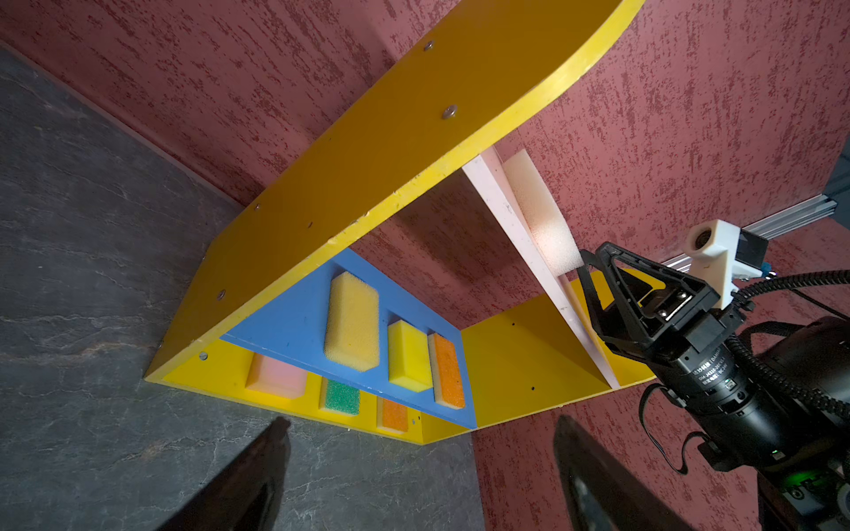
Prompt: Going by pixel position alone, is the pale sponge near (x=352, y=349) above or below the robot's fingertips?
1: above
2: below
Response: 1

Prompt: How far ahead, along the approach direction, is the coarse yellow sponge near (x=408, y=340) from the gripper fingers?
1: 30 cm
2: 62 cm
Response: 1

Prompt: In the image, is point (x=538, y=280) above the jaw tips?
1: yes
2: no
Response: 1

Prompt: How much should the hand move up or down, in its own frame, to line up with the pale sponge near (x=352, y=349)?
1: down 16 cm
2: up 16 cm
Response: 1

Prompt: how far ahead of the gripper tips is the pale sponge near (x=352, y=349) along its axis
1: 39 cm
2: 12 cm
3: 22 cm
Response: 3

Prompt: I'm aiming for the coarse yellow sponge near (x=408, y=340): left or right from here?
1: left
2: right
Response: 1

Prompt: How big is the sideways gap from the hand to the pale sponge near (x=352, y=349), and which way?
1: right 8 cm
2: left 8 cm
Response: 2

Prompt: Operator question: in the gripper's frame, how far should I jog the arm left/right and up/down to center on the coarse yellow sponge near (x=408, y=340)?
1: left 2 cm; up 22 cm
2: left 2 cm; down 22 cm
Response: 2

